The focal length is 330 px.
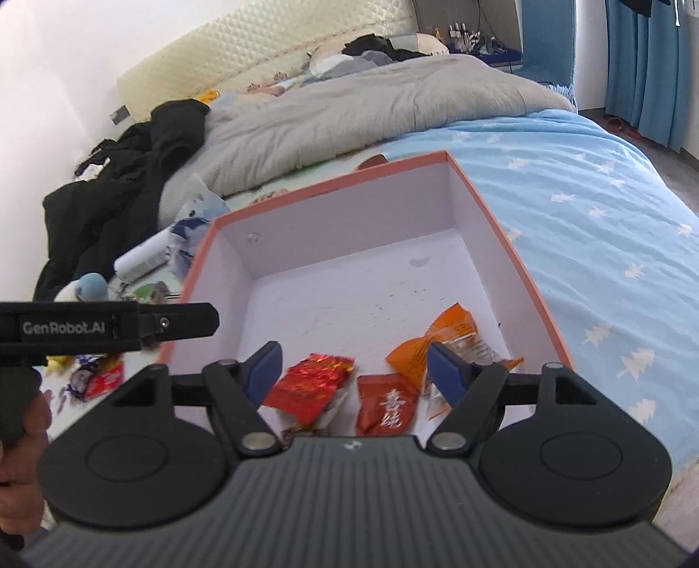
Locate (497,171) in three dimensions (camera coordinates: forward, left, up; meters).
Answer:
(0.467, -0.229, 0.160)

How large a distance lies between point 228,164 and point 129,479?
68.9cm

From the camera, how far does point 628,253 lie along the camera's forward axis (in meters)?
0.294

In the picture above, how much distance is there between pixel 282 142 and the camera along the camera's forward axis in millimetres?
640

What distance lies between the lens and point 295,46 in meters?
1.410

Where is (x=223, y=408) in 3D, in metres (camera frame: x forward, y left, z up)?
(0.066, 0.031, -0.032)

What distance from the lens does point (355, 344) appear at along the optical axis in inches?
13.10

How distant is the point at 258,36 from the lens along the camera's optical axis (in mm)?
1346

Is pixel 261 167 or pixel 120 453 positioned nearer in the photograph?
pixel 120 453

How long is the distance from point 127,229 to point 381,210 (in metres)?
0.594

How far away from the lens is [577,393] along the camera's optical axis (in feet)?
0.219

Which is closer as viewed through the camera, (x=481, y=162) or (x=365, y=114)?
(x=481, y=162)

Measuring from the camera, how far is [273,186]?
24.92 inches

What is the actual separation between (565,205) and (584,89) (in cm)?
177.2

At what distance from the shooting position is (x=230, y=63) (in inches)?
55.53

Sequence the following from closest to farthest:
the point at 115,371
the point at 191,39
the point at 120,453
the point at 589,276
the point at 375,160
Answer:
the point at 120,453 < the point at 589,276 < the point at 115,371 < the point at 375,160 < the point at 191,39

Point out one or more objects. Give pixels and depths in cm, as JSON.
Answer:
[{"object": "orange snack packet", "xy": [413, 357], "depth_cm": 27.3}, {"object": "shiny red foil packet", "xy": [313, 382], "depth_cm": 27.0}, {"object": "darker red packet", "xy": [387, 406], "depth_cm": 26.1}]

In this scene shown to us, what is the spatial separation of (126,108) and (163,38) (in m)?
0.519
